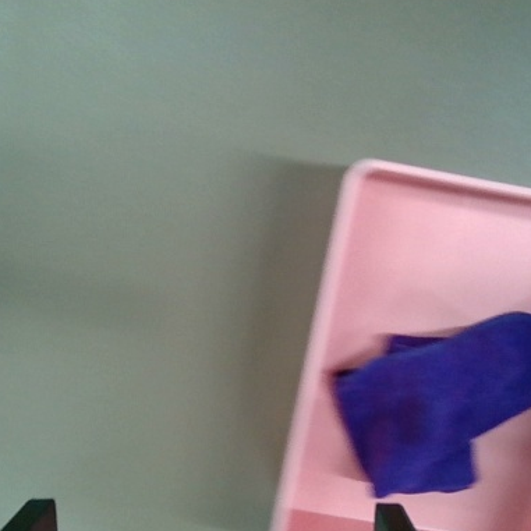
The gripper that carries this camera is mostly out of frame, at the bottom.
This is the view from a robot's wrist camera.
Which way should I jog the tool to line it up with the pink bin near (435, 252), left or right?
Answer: For alignment with the pink bin near (435, 252), the direction of travel is right.
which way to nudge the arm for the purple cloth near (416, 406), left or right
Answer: The purple cloth near (416, 406) lies to the gripper's right.
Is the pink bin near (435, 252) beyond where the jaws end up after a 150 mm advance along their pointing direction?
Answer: yes
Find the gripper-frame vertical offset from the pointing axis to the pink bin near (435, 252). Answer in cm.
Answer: The up/down move of the end effector in its own frame that lines it up with the pink bin near (435, 252) is 8.0 cm up.
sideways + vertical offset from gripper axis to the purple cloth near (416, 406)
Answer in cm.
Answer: To line the gripper up with the purple cloth near (416, 406) in its own frame, it should move 13.6 cm to the right and 3.7 cm down.
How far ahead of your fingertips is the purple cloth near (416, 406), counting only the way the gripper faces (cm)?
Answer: Ignoring sideways offset, the purple cloth near (416, 406) is ahead of the fingertips along the gripper's pointing direction by 24.9 cm.
